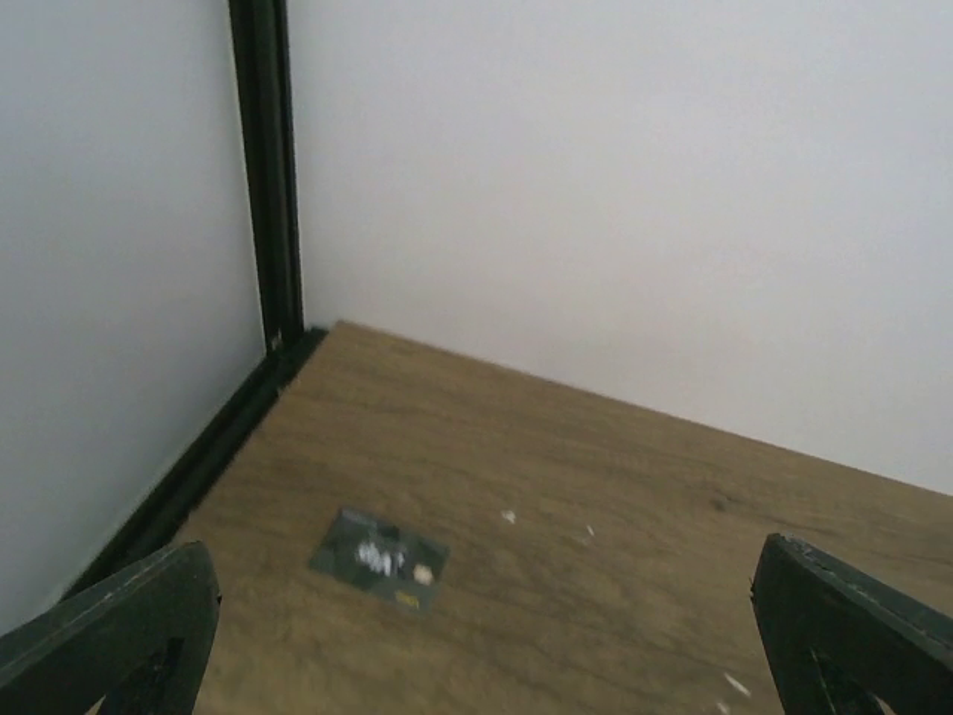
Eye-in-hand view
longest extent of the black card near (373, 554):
84 mm.
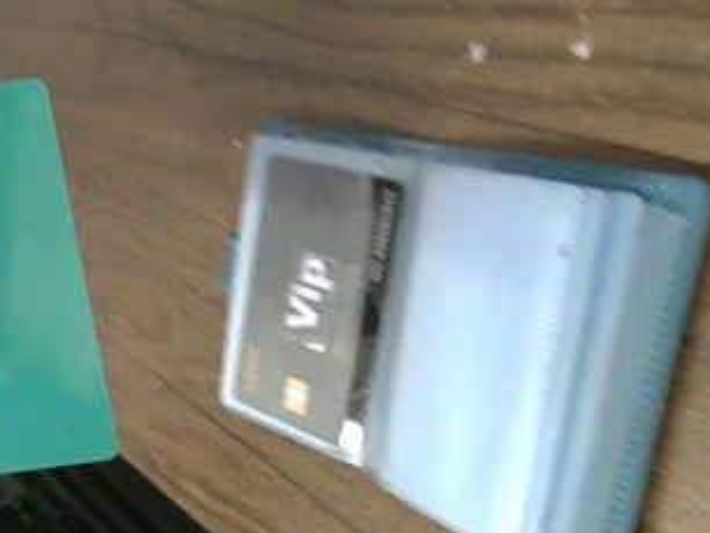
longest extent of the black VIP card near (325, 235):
85 mm.
